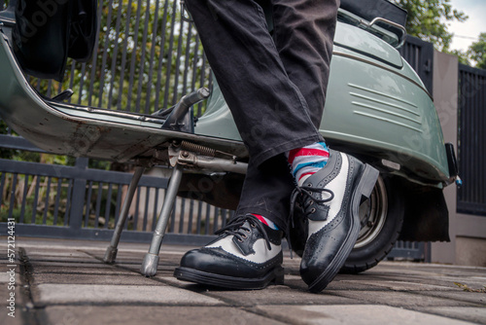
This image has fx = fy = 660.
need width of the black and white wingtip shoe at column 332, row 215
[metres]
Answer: 0.13 m
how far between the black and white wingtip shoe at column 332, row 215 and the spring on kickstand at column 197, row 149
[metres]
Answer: 0.36 m
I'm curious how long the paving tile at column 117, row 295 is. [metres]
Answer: 0.29 m
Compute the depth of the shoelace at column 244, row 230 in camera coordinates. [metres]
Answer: 1.22 m
